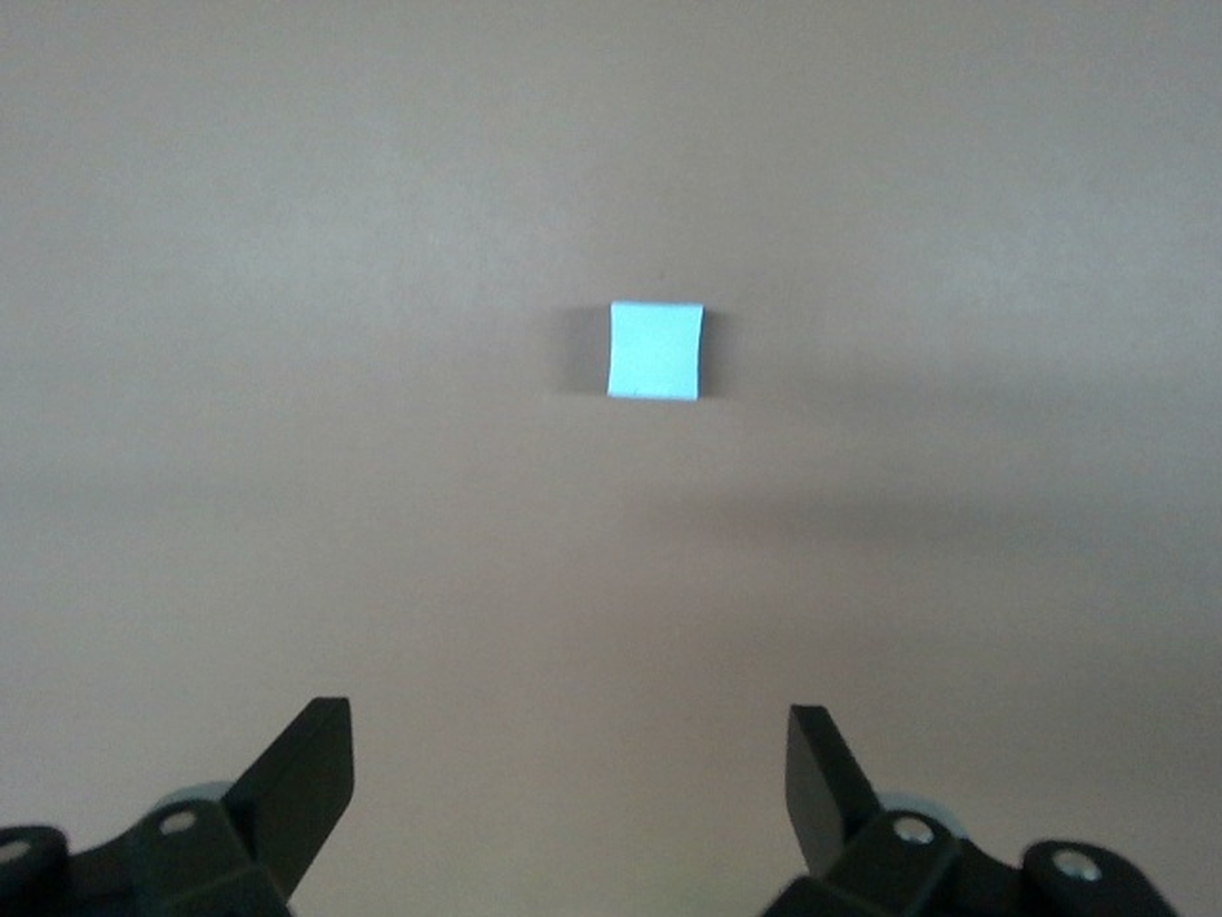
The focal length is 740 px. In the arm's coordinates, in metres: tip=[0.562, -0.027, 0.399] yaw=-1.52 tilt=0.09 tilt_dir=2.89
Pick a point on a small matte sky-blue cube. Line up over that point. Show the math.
Small matte sky-blue cube: pixel (655, 335)
Going straight down, the gripper lands at: (617, 458)
Offset right in the picture ≈ 0.029 m
Offset up in the picture ≈ 0.091 m
Picture right, in the arm's axes = (cos(yaw), sin(yaw)) = (cos(-1.52), sin(-1.52)) = (0.051, -0.999)
Picture up, in the arm's axes = (-sin(yaw), cos(yaw)) = (0.999, 0.051)
Move = offset right × picture right + offset up × picture up = 0.029 × (0.051, -0.999) + 0.091 × (0.999, 0.051) = (0.092, -0.024) m
Goal = tip + move = (0.562, -0.027) + (0.092, -0.024) = (0.654, -0.051) m
Distance to move = √(0.092² + (-0.024)²) = 0.095 m
Lined up before the move (within 0.02 m)? 0.095 ≥ 0.02, so no
